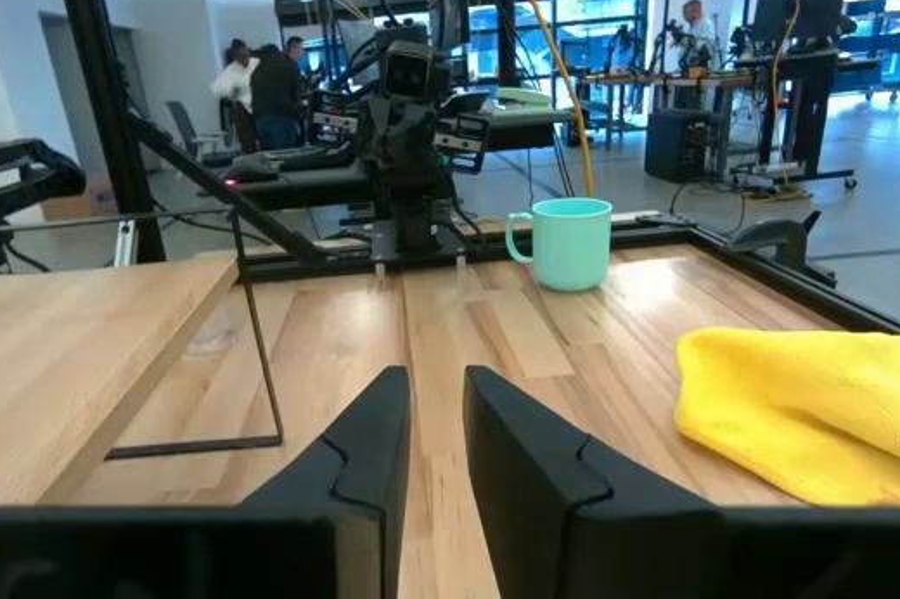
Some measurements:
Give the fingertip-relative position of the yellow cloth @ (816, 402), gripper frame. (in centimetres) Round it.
right by 26 cm, then down by 13 cm, then forward by 21 cm
